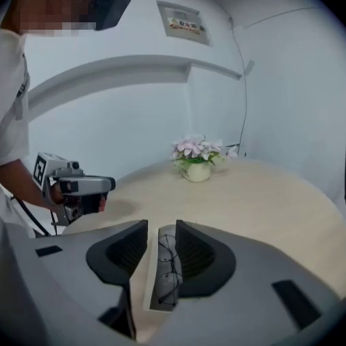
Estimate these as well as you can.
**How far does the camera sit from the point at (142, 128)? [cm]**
75.2 centimetres

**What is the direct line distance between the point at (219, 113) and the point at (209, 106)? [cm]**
13.3 centimetres

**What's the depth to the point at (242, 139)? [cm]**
107.4 centimetres

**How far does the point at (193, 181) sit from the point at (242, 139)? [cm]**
109.5 centimetres

